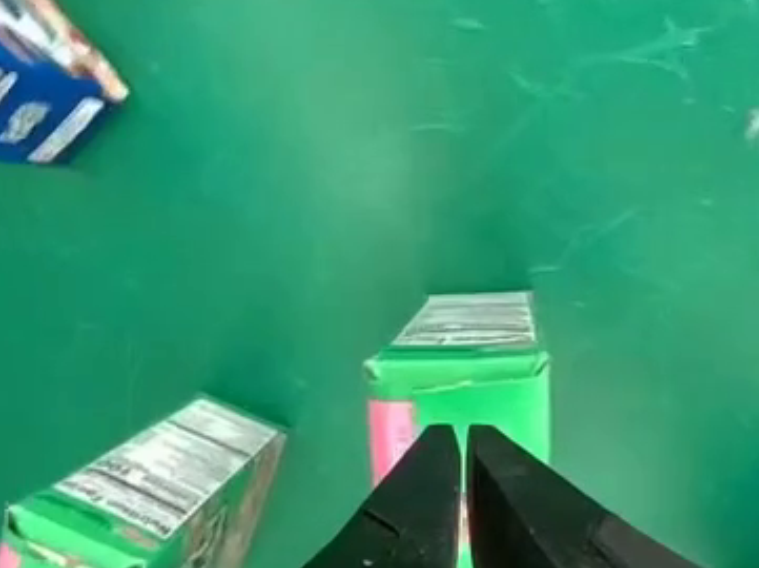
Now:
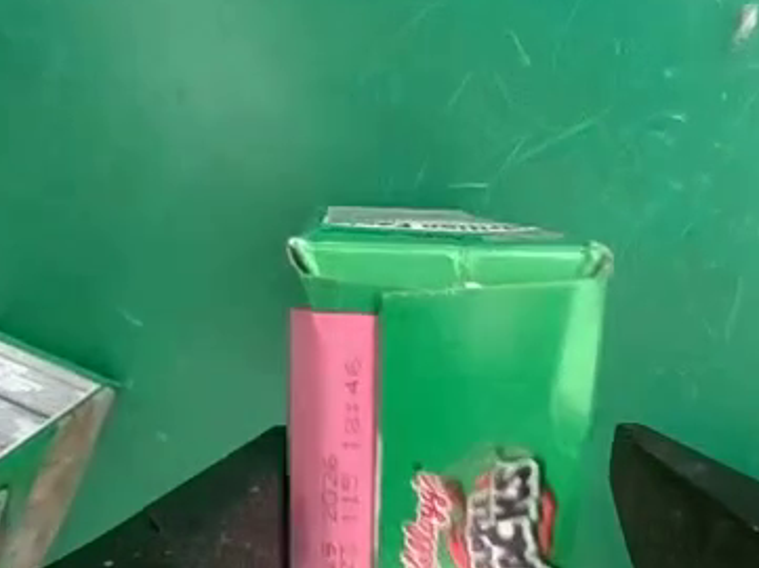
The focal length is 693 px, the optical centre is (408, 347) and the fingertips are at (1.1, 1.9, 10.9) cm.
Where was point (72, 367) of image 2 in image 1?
[259, 419]
